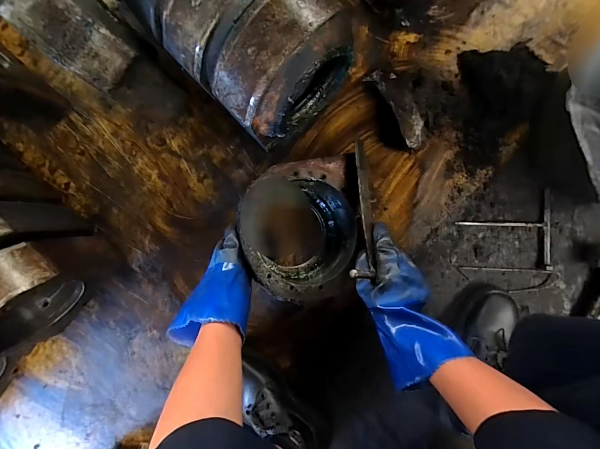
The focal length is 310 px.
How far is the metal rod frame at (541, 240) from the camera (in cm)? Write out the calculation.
Edges: (543, 190), (543, 287)
True size ≈ 18.5 cm
Apparent size = 287 - 190 = 97 px
Distance = focal length * true size / apparent size = 310 * 18.5 / 97 = 59.1 cm
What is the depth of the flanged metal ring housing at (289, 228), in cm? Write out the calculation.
Edges: (298, 160), (298, 302)
True size ≈ 24.4 cm
Apparent size = 302 - 160 = 142 px
Distance = focal length * true size / apparent size = 310 * 24.4 / 142 = 53.3 cm
